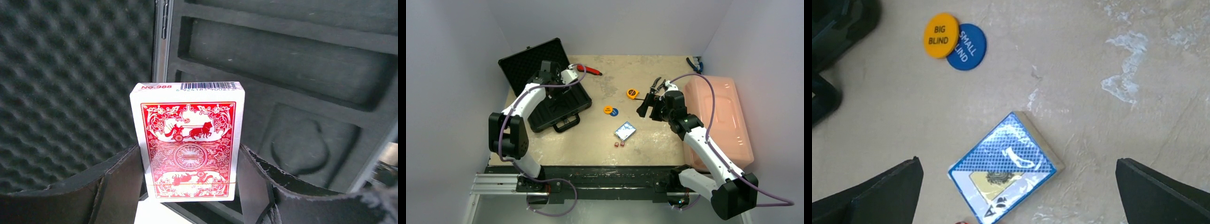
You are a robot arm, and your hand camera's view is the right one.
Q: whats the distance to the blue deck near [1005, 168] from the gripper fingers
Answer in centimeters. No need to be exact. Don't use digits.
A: sixteen centimetres
